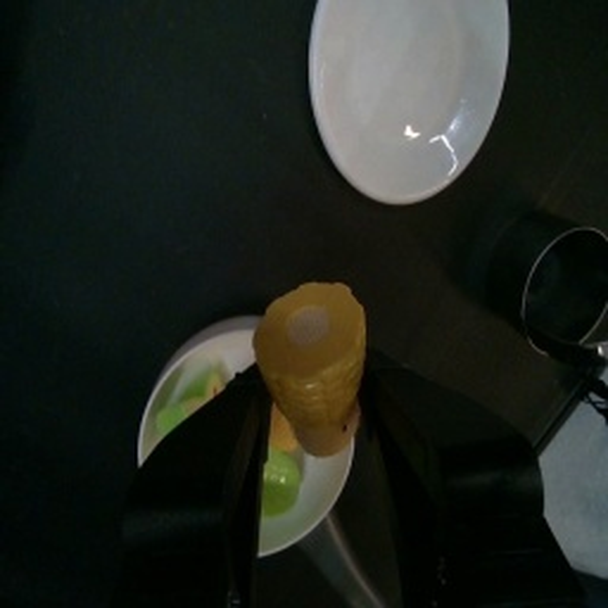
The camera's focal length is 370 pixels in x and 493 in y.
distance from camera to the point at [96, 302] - 22.5 cm
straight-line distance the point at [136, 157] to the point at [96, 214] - 3.5 cm
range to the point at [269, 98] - 20.5 cm
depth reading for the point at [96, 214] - 21.0 cm
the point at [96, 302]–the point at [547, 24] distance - 29.9 cm
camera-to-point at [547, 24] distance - 22.0 cm
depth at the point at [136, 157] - 20.4 cm
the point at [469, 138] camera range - 23.0 cm
